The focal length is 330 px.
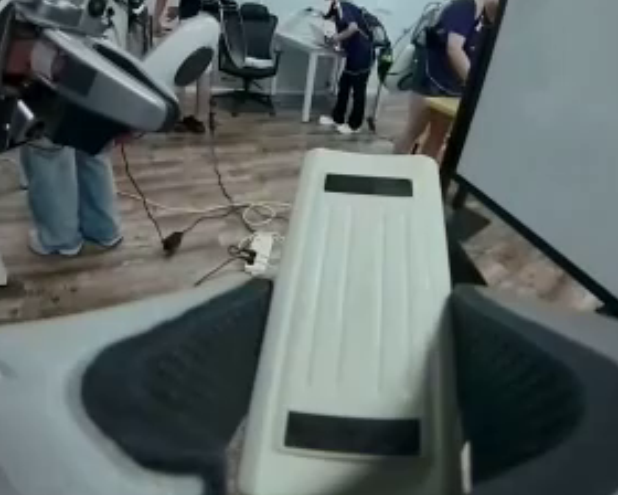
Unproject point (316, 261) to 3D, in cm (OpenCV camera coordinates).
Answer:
(0.2, 0.4, 10.5)

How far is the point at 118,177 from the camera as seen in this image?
216.7 cm

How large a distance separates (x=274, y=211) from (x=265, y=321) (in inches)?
81.10

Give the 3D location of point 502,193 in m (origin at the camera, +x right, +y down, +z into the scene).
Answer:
(0.382, -0.087, 0.599)

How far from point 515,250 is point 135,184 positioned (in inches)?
101.53

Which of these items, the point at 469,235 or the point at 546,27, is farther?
the point at 469,235

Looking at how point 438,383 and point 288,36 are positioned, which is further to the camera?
point 288,36

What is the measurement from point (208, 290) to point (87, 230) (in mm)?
1912

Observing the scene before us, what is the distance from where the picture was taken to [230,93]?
3626 millimetres

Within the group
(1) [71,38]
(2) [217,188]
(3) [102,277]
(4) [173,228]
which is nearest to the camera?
(1) [71,38]

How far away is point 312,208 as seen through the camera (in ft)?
0.36

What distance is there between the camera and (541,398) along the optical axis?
0.06 metres

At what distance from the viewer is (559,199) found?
483 mm

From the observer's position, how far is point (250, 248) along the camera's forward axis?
1798mm

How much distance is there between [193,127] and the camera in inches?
111.18

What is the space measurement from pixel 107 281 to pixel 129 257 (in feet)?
0.60

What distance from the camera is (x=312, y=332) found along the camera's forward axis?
0.10m

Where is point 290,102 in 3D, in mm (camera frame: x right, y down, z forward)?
(-272, -1763, 3910)

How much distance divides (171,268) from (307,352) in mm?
1740

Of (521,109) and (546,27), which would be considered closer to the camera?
(546,27)

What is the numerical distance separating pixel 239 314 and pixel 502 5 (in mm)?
731

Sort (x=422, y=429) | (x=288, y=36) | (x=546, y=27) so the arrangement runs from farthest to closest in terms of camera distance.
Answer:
(x=288, y=36)
(x=546, y=27)
(x=422, y=429)

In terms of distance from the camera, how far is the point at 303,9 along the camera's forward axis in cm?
351.2
